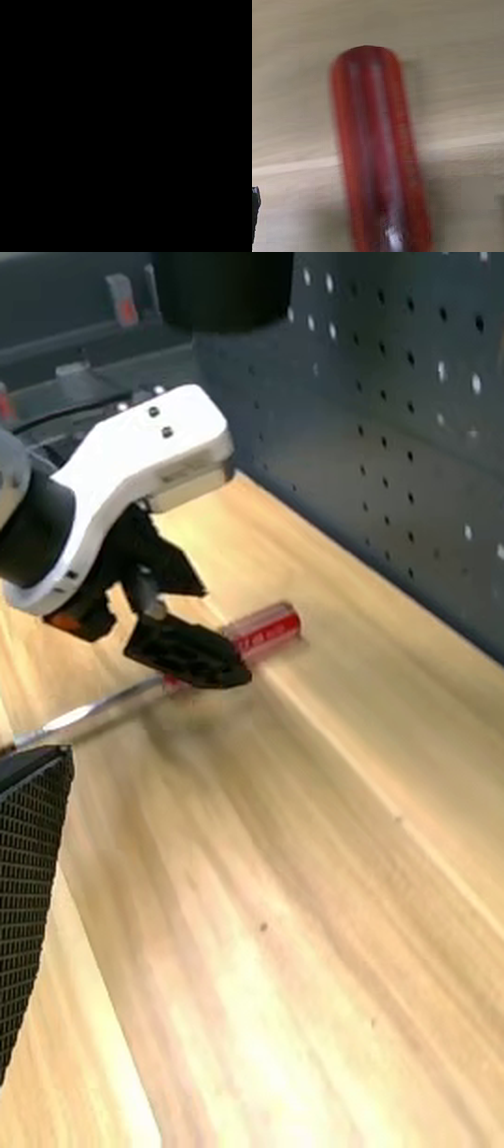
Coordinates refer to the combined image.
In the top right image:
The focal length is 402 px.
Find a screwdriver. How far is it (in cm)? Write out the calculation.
Location: (380, 212)
Edge pixels: (352, 230), (429, 219)
Size in pixels = sqrt((429 - 352)**2 + (230 - 219)**2) = 78 px
Actual size ~ 2.4 cm
Depth = focal length * actual size / size in pixels = 402 * 2.4 / 78 = 12.4 cm
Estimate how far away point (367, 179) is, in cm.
12.5
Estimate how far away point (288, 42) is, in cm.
15.7
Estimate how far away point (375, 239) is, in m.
0.122
